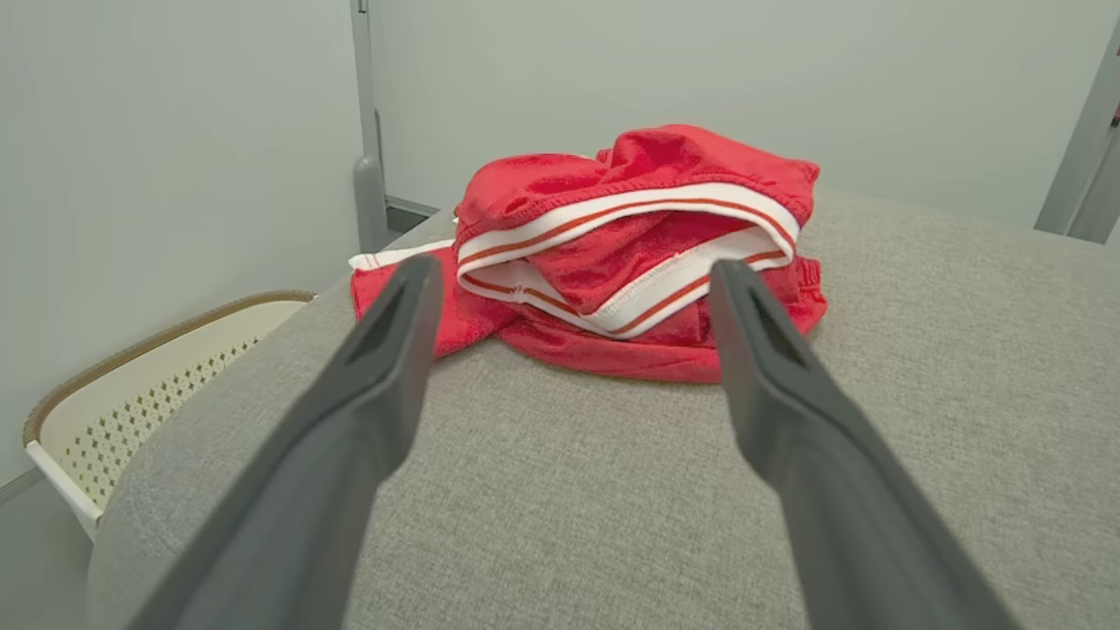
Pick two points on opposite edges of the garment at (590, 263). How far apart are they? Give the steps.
True size ≈ 11.0 cm
Edge pixels: (585, 371), (596, 156)
Size in the image = √((596 - 585)² + (371 - 156)²) = 215 px
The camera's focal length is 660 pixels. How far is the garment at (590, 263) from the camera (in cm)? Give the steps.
Distance = focal length · true size / size in the image = 660 · 11.0 / 215 = 33.8 cm
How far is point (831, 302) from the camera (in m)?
0.378
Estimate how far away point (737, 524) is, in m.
0.258
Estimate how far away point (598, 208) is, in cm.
30.4
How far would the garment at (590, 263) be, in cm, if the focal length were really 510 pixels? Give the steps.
Distance = focal length · true size / size in the image = 510 · 11.0 / 215 = 26.1 cm
